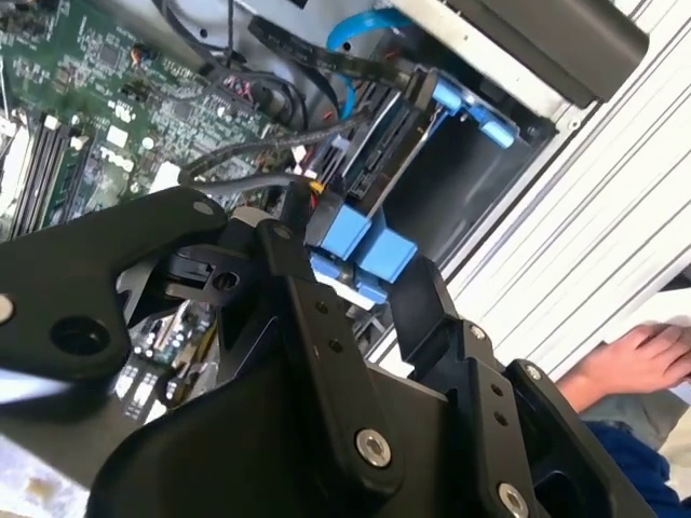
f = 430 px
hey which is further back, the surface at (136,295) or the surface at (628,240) surface at (628,240)
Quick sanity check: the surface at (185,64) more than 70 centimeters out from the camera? Nope
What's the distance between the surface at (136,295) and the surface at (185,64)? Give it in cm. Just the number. 28.3
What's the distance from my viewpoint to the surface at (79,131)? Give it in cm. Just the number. 33.0
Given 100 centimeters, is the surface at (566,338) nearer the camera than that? Yep
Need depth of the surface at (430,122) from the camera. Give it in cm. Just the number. 20.5
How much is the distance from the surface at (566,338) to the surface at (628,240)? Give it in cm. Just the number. 12.1
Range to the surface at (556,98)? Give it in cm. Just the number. 18.1
